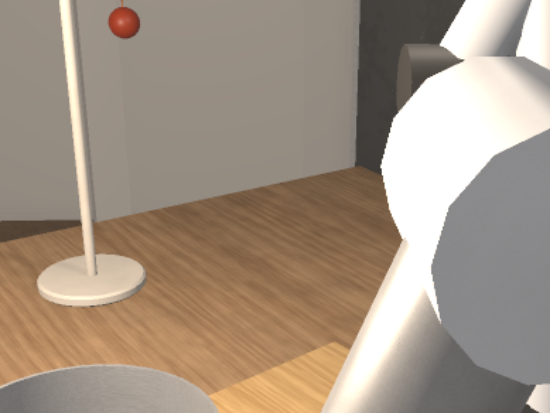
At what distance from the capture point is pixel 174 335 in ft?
3.291

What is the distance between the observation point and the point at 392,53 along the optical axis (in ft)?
4.696

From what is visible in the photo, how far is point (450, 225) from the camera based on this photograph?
233 mm

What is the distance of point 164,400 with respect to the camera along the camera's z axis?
719 mm

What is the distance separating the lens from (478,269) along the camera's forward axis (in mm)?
238

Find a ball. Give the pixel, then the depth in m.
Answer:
[123,23], 1.170 m

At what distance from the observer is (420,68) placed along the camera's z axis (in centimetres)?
62.3
